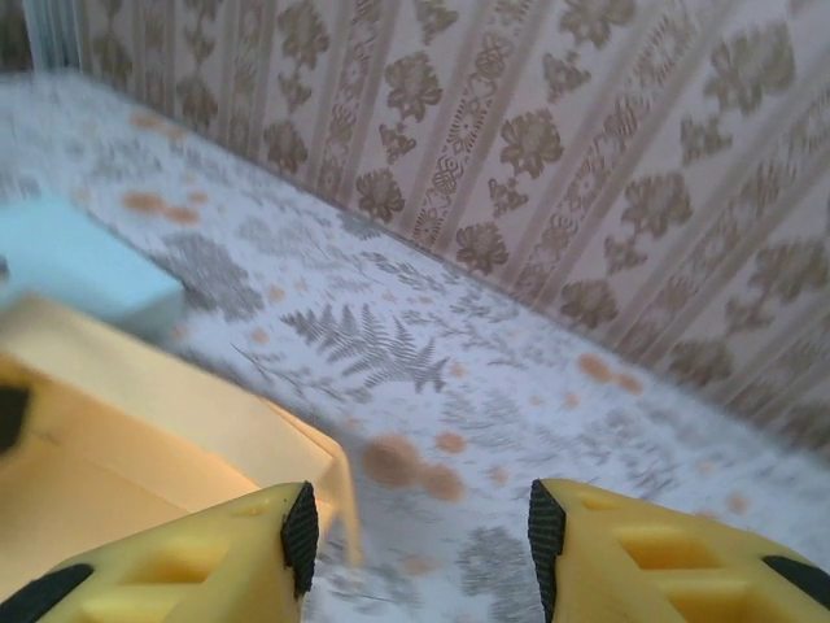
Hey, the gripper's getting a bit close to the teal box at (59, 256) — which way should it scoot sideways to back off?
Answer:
right
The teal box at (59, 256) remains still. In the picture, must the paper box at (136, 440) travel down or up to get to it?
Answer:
up
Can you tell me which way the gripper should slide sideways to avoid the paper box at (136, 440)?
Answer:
right
